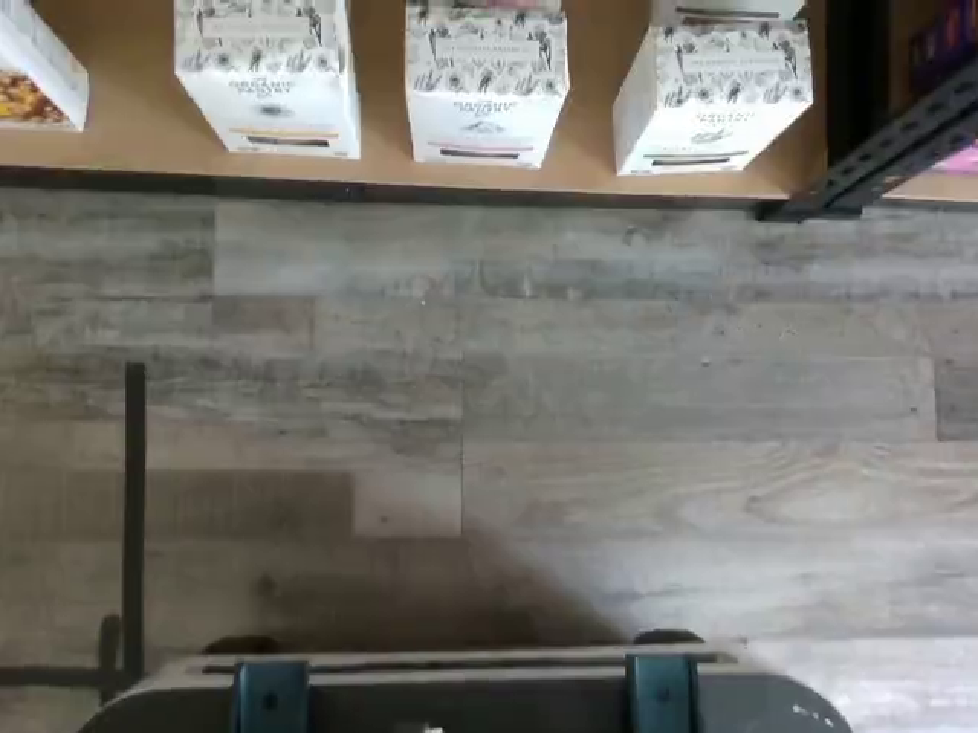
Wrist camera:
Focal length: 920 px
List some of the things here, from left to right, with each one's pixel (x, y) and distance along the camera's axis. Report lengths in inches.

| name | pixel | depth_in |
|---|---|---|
| white snack box | [43, 86] | 29.8 |
| white snack box | [277, 77] | 26.9 |
| white snack box | [486, 86] | 27.0 |
| white snack box | [694, 98] | 27.3 |

